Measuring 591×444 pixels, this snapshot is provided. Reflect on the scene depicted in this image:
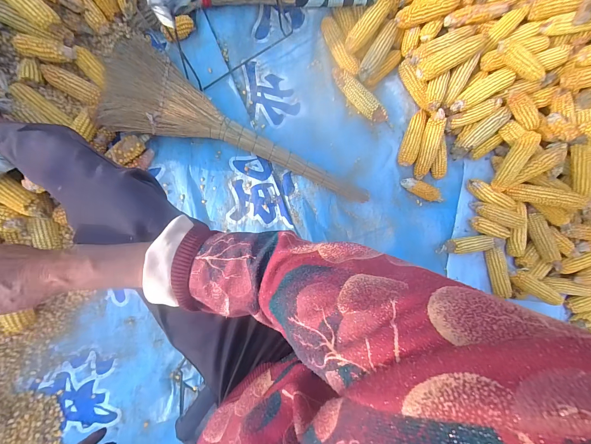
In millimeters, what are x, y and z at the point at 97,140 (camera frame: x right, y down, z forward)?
(-427, -176, 602)

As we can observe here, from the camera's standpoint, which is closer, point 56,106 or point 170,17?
point 170,17

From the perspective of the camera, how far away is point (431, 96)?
0.713 metres

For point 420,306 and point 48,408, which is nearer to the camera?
point 420,306

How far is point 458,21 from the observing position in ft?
2.303

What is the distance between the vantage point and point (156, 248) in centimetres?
26.7

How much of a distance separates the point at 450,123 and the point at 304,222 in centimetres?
47.9

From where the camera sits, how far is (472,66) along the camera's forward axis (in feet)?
2.374

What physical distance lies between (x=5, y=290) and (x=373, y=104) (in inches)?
29.85

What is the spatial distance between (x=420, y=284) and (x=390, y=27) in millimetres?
761

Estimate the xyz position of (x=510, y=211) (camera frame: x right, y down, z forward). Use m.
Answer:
(0.614, -0.029, 0.795)

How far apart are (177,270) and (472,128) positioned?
834mm

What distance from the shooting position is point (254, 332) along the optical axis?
348 millimetres

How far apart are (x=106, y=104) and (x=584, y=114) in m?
1.109

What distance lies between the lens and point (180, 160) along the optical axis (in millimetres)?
652

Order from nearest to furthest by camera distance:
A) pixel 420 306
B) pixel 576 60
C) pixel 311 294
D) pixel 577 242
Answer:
pixel 420 306 < pixel 311 294 < pixel 576 60 < pixel 577 242

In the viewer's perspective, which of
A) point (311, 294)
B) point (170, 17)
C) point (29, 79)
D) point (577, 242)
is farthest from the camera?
point (577, 242)

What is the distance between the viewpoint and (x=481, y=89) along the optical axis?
719mm

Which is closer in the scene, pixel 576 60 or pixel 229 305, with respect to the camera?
pixel 229 305

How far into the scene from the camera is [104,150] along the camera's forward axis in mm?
614

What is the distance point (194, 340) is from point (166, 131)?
44.5 centimetres

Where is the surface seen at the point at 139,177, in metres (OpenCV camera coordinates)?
(-0.192, -0.055, 0.343)

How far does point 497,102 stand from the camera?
2.362 ft
